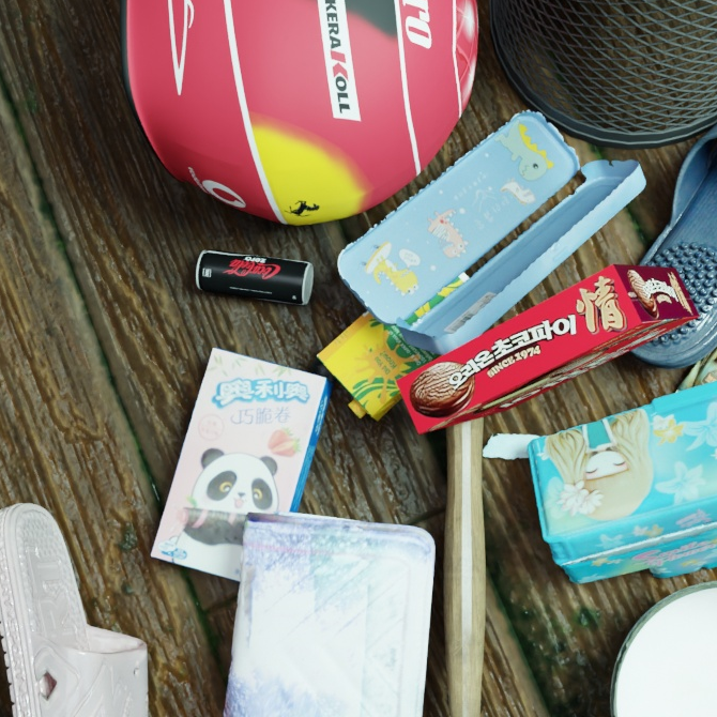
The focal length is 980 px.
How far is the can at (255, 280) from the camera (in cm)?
72.0
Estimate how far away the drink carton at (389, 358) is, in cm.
70.0
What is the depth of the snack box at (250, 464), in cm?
69.7
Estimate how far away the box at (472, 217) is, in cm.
67.6
